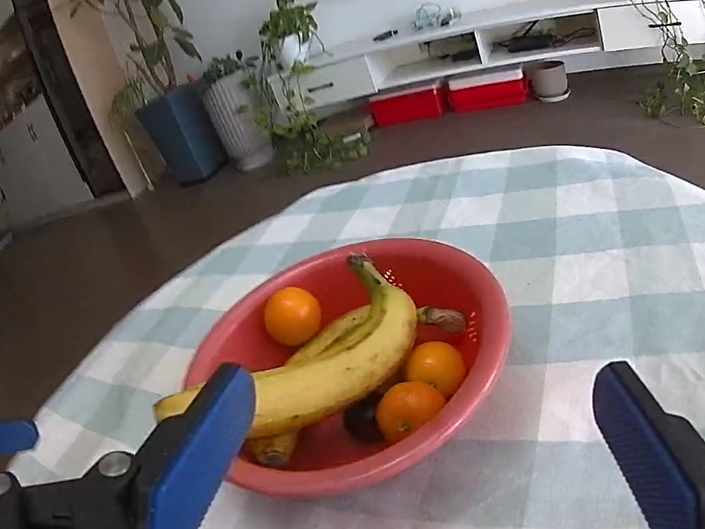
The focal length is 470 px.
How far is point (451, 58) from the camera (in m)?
2.057
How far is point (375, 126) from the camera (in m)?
2.262
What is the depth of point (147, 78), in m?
2.334
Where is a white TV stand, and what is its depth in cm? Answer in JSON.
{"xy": [606, 21], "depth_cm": 156.9}
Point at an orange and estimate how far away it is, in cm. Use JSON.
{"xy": [290, 314], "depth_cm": 29.4}
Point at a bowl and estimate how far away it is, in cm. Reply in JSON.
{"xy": [440, 275], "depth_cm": 29.7}
